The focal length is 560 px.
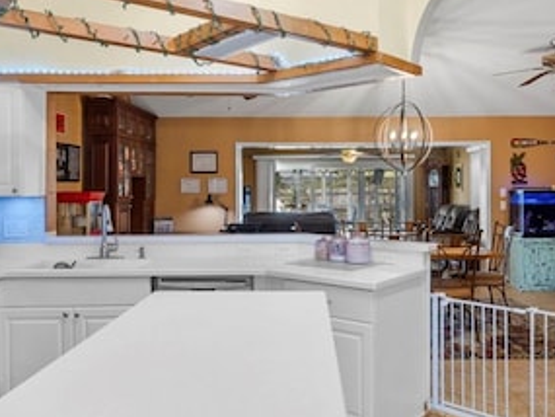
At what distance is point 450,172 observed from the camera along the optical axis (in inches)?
455

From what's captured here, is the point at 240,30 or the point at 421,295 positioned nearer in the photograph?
the point at 240,30

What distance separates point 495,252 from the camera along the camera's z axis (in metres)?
6.46

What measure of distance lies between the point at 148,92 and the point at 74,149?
90 centimetres

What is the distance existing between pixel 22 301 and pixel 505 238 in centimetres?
595

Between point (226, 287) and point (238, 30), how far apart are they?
5.03 feet

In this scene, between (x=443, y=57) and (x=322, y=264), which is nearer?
(x=322, y=264)

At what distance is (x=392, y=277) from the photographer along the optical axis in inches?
117

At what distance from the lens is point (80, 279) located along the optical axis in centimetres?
334

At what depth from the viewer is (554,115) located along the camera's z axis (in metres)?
8.28

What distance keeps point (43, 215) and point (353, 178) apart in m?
8.55

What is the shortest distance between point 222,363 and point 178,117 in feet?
25.0

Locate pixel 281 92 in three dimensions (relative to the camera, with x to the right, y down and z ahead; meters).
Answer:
(0.04, -0.79, 3.84)

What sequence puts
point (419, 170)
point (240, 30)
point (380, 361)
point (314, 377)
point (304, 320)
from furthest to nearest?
point (419, 170), point (380, 361), point (240, 30), point (304, 320), point (314, 377)

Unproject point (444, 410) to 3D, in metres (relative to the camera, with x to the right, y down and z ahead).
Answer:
(1.03, 1.23, 3.36)

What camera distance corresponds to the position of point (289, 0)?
3319 millimetres

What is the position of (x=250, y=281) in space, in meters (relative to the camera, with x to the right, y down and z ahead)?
(-0.15, 0.43, 3.32)

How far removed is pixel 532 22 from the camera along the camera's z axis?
5453 mm

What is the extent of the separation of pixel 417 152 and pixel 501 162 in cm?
284

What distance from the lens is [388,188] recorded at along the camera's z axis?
38.7 feet

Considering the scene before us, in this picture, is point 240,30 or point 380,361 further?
point 380,361

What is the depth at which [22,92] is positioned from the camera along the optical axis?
3.71 meters

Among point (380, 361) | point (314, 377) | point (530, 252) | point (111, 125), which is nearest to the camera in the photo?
point (314, 377)
